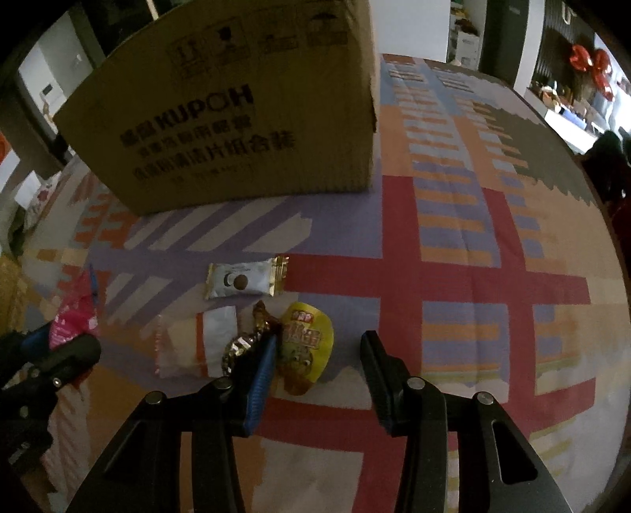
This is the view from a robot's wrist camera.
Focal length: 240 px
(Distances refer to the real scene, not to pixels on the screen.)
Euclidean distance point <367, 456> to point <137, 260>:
0.23 m
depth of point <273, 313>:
0.14 m
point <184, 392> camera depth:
0.12 m
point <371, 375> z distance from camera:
0.09 m
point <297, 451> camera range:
0.11 m
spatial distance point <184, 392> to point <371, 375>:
0.12 m
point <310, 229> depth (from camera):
0.16 m
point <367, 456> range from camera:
0.10 m
